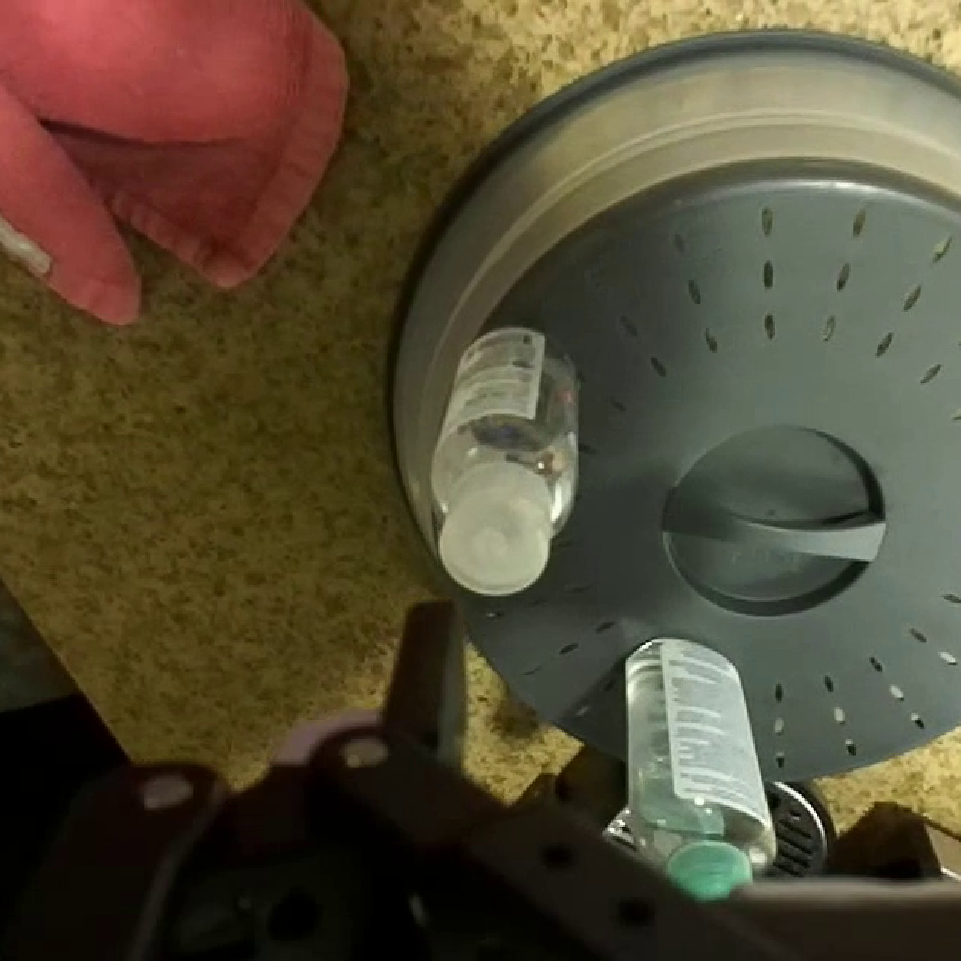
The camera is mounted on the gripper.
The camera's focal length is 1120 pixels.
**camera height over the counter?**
388 mm

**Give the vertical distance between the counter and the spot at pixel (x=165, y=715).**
0 mm

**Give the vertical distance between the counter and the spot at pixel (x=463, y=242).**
22 mm

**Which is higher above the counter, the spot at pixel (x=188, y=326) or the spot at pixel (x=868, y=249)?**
The spot at pixel (x=868, y=249)

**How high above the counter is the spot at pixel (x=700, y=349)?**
84 mm

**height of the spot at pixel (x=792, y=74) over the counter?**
20 mm

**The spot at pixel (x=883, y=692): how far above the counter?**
83 mm

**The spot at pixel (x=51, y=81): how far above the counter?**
41 mm

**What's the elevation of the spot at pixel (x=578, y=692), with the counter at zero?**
83 mm

